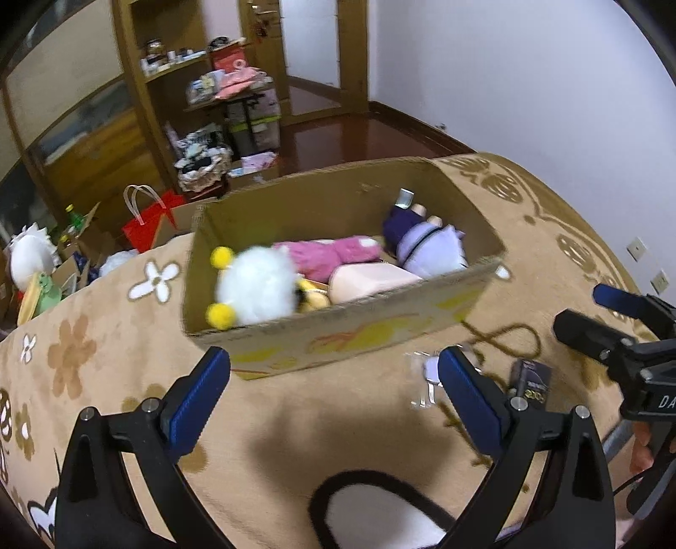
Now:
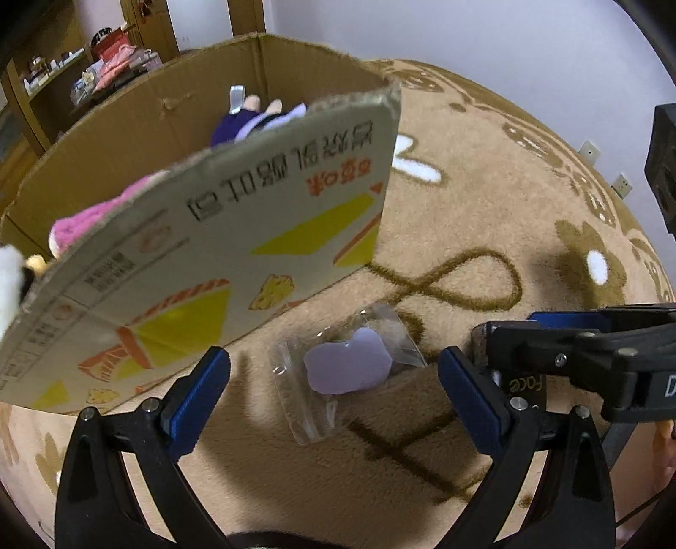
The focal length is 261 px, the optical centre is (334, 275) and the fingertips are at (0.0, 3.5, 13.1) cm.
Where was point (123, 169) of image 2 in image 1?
[320, 214]
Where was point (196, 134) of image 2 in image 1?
[372, 209]
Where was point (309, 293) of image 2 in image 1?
[431, 330]
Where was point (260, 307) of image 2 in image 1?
[411, 331]
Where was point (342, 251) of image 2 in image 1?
[458, 312]
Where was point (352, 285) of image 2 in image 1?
[452, 330]
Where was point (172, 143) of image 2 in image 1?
[357, 209]
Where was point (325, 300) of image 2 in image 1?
[437, 335]
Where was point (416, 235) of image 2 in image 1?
[488, 309]
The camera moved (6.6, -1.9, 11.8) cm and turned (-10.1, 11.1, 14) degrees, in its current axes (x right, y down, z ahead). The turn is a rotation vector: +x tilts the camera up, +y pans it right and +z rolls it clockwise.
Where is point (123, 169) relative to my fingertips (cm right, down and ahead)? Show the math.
Match in image 1: (320, 214)
Lens distortion: too large to triangulate
Depth by eye ~ 13.0 cm
Right of the camera ~ -15.3 cm
Down from the camera ~ -7.7 cm
From the fingertips = (right, down, depth) - fingertips = (-15.3, -7.7, 13.0) - (0.0, 3.5, 13.1) = (-15.3, -11.2, -0.1) cm
Between the fingers? no
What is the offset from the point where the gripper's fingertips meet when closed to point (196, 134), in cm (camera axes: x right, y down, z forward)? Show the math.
Match in image 1: (372, 209)
Lens distortion: too large to triangulate
Depth by eye ~ 15.1 cm
Right of the camera ~ -10.2 cm
Down from the camera ~ -10.4 cm
From the fingertips = (right, down, depth) - fingertips = (-10.2, -10.4, 15.1) - (0.0, 3.5, 13.1) = (-10.2, -13.9, 2.0) cm
Between the fingers? no
